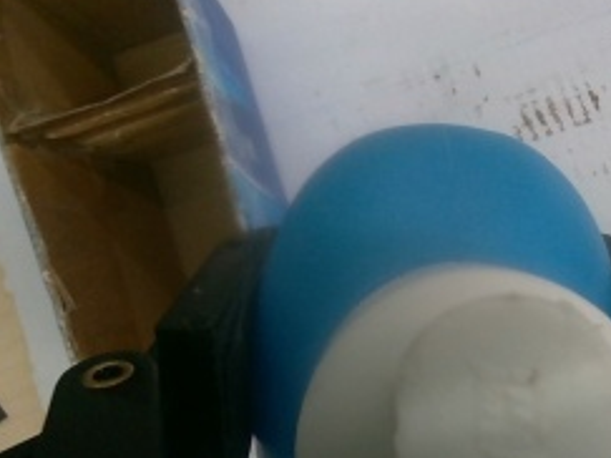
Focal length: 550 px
1. In terms of distance to the camera, which is greater: the box at pixel (89,179) or point (99,393)?
[A] point (99,393)
[B] the box at pixel (89,179)
B
2. Point (159,142) is how far from the camera?
[A] 268 mm
[B] 377 mm
B
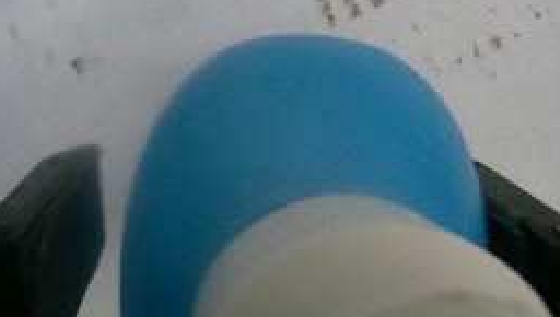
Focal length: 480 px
3. In terms of distance to the camera, which is greater: point (33,49) or point (552,149)?
[A] point (552,149)
[B] point (33,49)
A
4. Point (108,20) is how far from the camera?
[A] 68 mm
[B] 206 mm
[C] 118 mm
[D] 39 mm
B
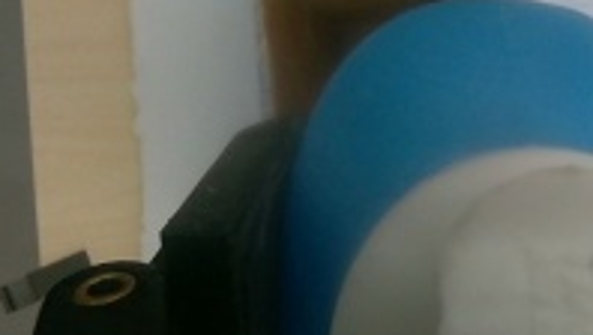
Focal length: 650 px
5. In terms of distance to the camera, which is greater: point (187,37) or point (157,273)?
[A] point (157,273)
[B] point (187,37)
B
6. Point (130,285) is how far from the camera?
[A] 78 mm
[B] 17 mm
[C] 36 mm
A
